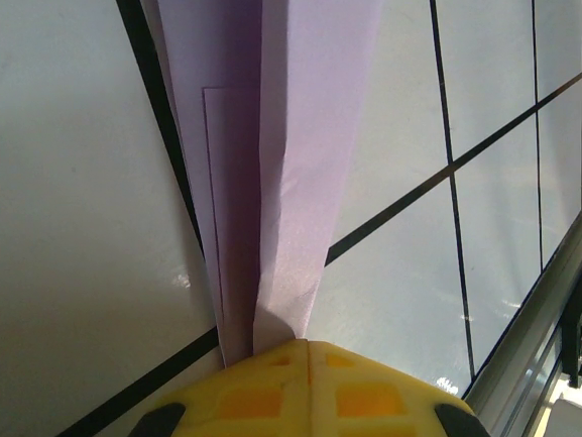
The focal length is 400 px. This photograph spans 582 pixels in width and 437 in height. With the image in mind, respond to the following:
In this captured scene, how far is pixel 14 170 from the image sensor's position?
0.181 ft

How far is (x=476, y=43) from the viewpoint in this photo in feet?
0.489

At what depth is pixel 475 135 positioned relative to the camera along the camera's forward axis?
0.155 metres

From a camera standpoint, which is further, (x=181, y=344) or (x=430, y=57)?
(x=430, y=57)

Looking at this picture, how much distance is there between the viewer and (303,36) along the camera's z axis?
84 millimetres

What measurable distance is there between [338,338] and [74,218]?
0.239 feet

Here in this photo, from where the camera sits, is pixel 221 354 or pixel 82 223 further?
pixel 221 354

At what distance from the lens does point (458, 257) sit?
0.154 meters

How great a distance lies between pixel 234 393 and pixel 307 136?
54mm

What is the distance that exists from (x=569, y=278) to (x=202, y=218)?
30.9cm

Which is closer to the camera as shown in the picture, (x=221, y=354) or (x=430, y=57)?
(x=221, y=354)

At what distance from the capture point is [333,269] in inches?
4.08

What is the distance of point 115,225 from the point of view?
0.065m

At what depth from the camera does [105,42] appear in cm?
6.1

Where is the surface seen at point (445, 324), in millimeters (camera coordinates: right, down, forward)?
(59, 41, 151)

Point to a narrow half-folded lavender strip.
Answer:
(300, 123)

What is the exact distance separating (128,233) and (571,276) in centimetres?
32.8

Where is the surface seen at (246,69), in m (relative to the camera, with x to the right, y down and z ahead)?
(-0.009, -0.029, 0.077)
